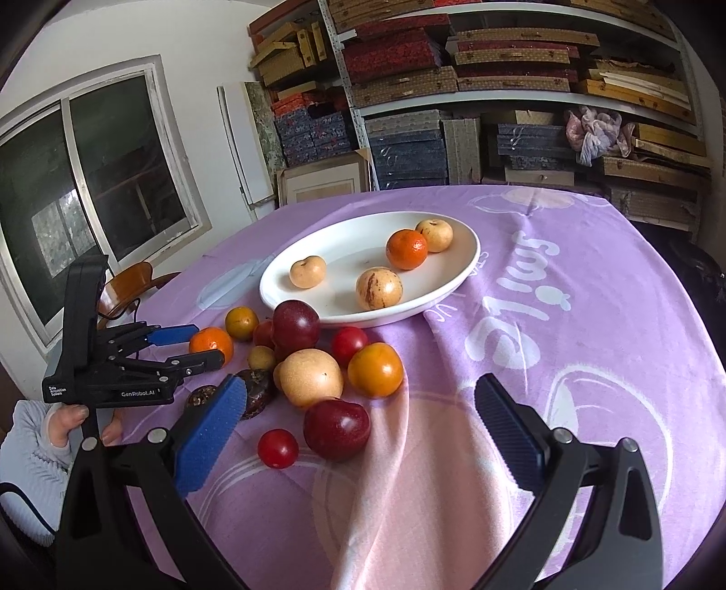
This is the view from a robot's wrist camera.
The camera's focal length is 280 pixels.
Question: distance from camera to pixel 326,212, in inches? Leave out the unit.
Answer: 25.6

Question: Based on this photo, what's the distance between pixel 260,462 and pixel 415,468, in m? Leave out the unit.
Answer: 0.106

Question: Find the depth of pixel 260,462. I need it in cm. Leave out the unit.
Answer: 16.4

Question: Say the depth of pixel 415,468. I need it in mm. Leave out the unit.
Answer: 143

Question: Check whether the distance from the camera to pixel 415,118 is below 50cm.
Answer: Nope.

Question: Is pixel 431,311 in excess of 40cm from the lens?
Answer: Nope.

